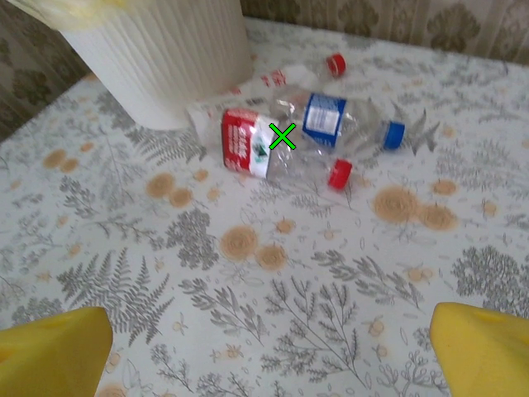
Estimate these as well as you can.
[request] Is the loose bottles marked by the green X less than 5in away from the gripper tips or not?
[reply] no
